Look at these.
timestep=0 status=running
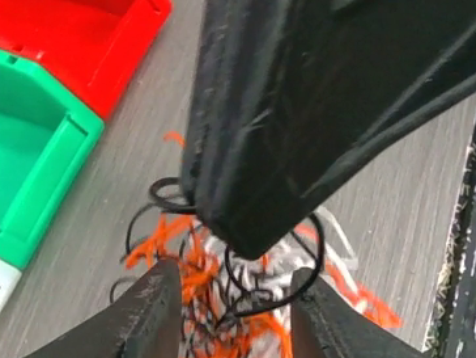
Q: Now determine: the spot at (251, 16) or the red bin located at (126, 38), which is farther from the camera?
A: The red bin located at (126, 38)
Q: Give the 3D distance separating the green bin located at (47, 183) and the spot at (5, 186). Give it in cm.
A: 5.5 centimetres
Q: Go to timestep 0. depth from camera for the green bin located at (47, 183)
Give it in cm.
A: 38.8 centimetres
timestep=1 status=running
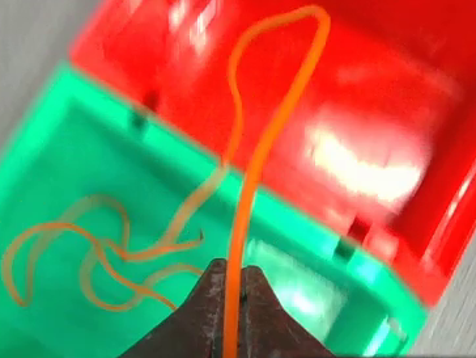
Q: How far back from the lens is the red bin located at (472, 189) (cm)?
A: 24.4 centimetres
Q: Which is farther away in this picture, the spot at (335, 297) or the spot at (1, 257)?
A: The spot at (335, 297)
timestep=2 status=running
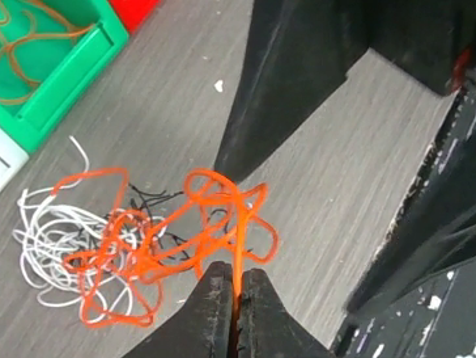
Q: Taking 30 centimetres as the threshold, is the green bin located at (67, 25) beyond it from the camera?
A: Yes
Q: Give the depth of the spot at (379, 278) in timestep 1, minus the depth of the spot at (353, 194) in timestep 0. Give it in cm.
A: -22.7 centimetres
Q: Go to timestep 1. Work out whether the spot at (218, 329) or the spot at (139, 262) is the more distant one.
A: The spot at (139, 262)
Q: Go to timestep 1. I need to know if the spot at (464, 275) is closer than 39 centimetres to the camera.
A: Yes
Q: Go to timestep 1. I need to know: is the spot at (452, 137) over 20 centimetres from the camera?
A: Yes
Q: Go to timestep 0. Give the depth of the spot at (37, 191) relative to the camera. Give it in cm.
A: 38.1 centimetres
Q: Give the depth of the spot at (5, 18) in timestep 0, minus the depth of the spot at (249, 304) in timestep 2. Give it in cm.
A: 37.9 centimetres
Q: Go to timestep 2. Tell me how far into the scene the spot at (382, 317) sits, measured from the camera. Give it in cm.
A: 47.4 centimetres
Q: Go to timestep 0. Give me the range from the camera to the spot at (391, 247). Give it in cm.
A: 41.6 centimetres
